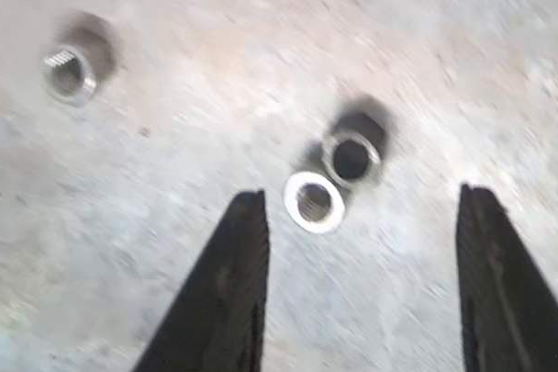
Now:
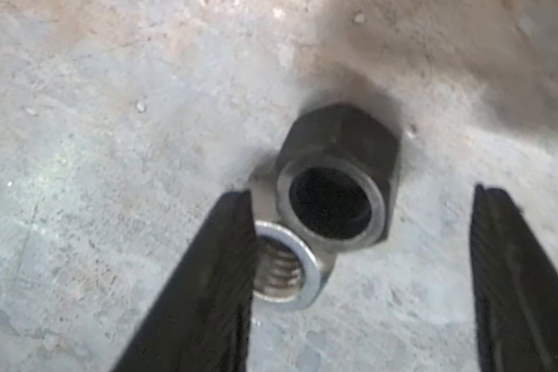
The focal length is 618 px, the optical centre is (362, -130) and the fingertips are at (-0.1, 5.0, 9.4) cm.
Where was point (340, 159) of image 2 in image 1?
[359, 136]
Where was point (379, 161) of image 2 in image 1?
[377, 142]
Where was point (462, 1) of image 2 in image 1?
[420, 58]
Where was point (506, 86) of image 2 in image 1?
[440, 105]
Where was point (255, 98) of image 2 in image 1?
[313, 109]
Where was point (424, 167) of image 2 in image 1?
[398, 151]
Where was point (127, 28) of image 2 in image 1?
[249, 67]
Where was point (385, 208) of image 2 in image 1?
[379, 168]
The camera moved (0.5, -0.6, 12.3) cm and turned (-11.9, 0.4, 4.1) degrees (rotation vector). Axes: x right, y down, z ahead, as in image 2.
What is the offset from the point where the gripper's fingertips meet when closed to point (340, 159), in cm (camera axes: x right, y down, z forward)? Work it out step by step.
Same point in image 1: (359, 136)
Lens distortion: small, but non-square pixels can throw off triangulation
Depth by eye ≈ 10.5 cm
Right of the camera ≈ -0.4 cm
Down from the camera ≈ 4.6 cm
Offset = (right, down, depth) - fingertips = (-0.4, 4.6, 10.5) - (-0.1, 5.0, 9.4) = (-0.3, -0.4, 1.1) cm
Between the fingers? maybe
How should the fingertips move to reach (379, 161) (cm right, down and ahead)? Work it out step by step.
Same point in image 1: (377, 142)
Lens distortion: small, but non-square pixels can throw off triangulation
Depth by eye ≈ 10.9 cm
Right of the camera ≈ 0.3 cm
Down from the camera ≈ 4.8 cm
Offset = (right, down, depth) - fingertips = (0.3, 4.8, 10.9) - (-0.1, 5.0, 9.4) = (0.4, -0.2, 1.5) cm
Between the fingers? maybe
